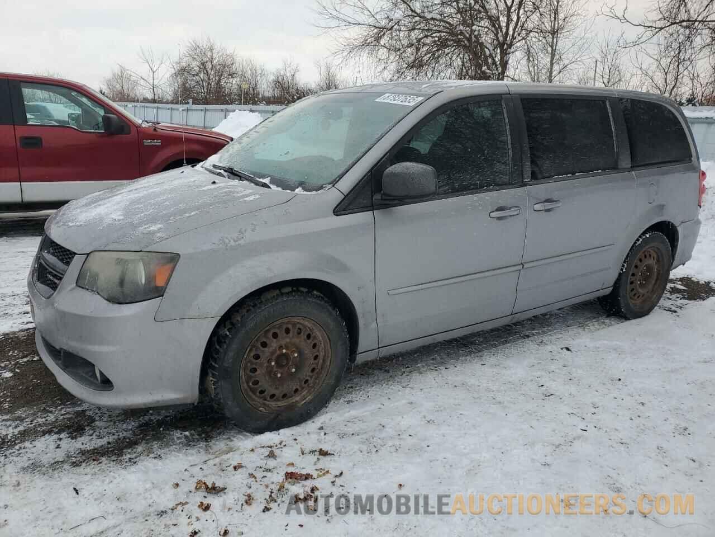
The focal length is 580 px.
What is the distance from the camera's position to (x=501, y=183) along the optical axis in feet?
11.7

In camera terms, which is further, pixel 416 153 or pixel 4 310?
pixel 4 310

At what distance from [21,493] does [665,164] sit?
15.4ft

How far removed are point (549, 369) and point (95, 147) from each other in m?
5.64

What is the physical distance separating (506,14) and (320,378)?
40.8 feet

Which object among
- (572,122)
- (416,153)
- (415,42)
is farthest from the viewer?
(415,42)

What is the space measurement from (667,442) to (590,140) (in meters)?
2.09

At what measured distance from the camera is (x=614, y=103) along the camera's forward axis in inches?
168

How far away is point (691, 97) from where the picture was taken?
48.8 ft

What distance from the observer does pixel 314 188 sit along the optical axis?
3.03 meters

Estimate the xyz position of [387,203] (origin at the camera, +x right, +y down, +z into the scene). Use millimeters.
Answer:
(161, -342, 3076)

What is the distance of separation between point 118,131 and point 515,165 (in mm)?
4989

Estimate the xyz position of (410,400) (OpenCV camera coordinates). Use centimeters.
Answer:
(30, 75, 329)

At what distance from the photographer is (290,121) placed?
3.90 meters

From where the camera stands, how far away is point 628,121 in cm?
432

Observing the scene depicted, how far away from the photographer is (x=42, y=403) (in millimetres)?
3170

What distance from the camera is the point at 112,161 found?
271 inches

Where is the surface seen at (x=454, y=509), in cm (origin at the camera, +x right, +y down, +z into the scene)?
(40, 100, 241)

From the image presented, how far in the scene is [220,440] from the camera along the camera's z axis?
284 centimetres

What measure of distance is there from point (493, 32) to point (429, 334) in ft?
38.2

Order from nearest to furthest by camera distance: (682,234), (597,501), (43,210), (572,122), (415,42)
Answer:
(597,501), (572,122), (682,234), (43,210), (415,42)

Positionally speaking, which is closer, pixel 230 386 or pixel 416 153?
pixel 230 386
